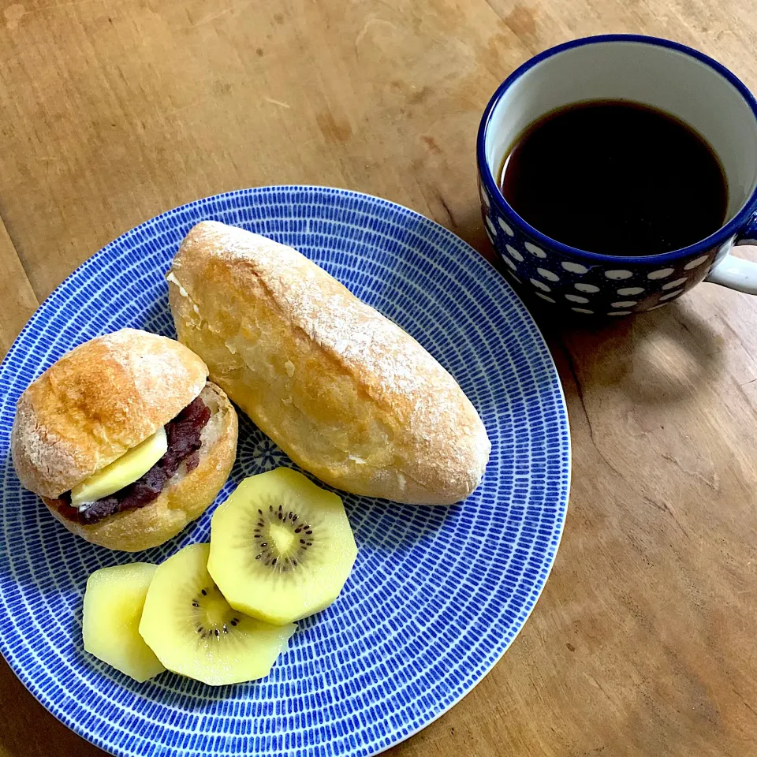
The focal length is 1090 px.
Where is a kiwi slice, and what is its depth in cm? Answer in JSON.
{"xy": [206, 626], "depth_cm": 36.0}
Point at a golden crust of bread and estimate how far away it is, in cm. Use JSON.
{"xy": [325, 371], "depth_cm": 36.2}
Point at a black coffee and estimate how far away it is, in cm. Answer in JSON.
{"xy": [616, 179], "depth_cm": 36.9}
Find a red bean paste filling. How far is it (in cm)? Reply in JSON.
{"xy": [155, 475], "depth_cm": 36.4}
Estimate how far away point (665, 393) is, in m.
0.393
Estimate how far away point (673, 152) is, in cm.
37.3
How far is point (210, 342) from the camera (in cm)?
38.2
